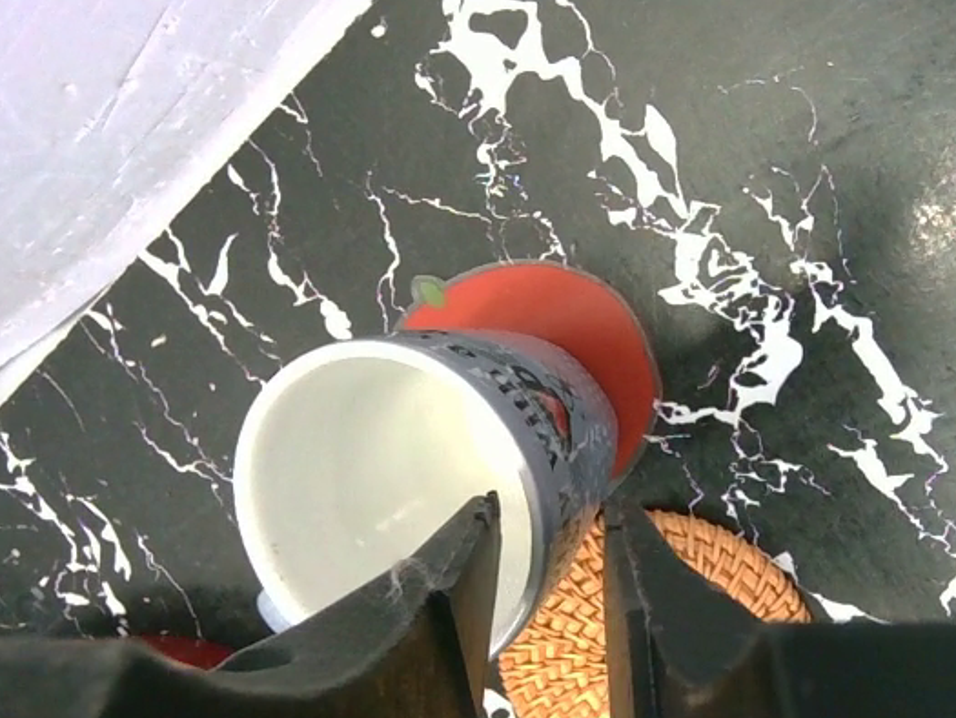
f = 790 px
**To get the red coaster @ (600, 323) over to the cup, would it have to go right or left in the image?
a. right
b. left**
b.

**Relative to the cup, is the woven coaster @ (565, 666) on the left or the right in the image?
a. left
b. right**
b.

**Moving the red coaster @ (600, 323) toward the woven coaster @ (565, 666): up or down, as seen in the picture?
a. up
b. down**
b.

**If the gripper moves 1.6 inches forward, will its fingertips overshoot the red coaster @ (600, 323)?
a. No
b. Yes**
a.

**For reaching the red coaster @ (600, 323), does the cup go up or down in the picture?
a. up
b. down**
a.

